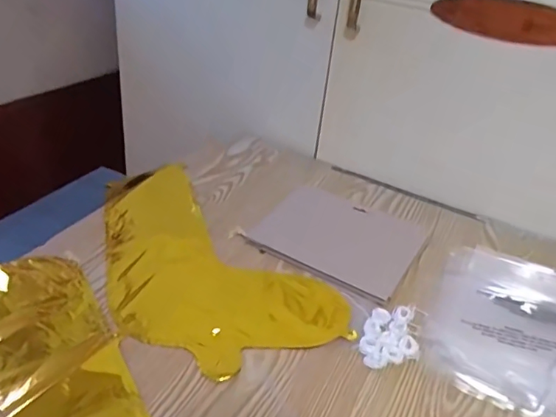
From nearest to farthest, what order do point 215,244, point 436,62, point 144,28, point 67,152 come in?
point 215,244, point 436,62, point 67,152, point 144,28

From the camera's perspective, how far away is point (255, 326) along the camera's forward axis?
0.54m

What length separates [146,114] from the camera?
1.19 meters

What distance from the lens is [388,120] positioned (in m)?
0.78

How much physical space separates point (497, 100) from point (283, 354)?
45.2 cm

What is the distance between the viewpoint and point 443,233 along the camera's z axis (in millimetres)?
723

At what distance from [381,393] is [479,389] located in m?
0.10

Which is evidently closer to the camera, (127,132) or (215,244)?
(215,244)

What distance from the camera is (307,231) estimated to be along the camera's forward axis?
0.70 m

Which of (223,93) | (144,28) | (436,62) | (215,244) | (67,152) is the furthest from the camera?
(223,93)

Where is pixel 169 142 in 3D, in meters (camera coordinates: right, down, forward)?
(-0.264, -0.160, 1.256)

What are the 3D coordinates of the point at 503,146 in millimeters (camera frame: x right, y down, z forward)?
(310, -86, 711)

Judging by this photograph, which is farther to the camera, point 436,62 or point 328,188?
point 328,188

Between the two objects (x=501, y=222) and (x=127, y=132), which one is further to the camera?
(x=127, y=132)

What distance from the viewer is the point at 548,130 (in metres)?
0.68

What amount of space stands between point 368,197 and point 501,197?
0.614ft

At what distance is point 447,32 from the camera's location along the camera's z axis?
0.70 meters

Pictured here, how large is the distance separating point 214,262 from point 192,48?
794mm

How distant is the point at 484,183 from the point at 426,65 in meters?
0.19

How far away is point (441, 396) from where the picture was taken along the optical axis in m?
0.49

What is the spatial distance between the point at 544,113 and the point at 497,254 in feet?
0.64

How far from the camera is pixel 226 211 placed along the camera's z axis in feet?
2.38

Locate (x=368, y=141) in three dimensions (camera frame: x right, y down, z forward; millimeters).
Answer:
(141, -104, 809)
